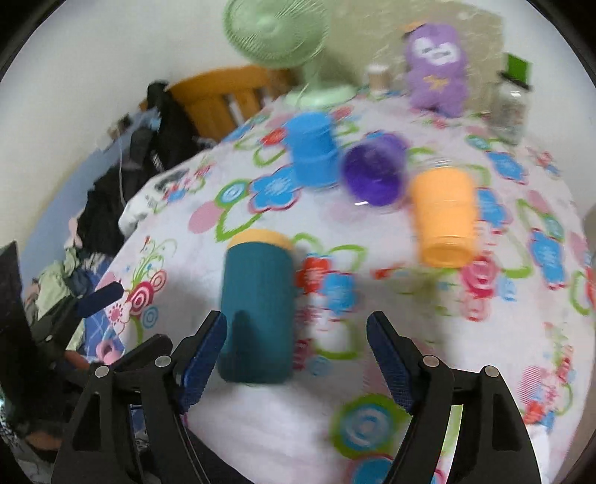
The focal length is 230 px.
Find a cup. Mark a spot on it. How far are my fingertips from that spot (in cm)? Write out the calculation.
Where the fingertips would meet: at (298, 318), depth ≈ 12.9 cm
Cup: at (256, 309), depth ≈ 14.2 cm
Forward = object depth - fingertip depth = 14.2 - 12.9 = 1.3 cm
Right of the fingertips ≈ -2.6 cm
Down from the fingertips ≈ -0.2 cm
Total distance = √(forward² + right² + down²) = √(1.3² + (-2.6)² + (-0.2)²) = 2.9 cm
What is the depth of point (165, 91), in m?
0.652
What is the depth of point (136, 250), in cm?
30.1
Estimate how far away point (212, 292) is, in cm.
22.6
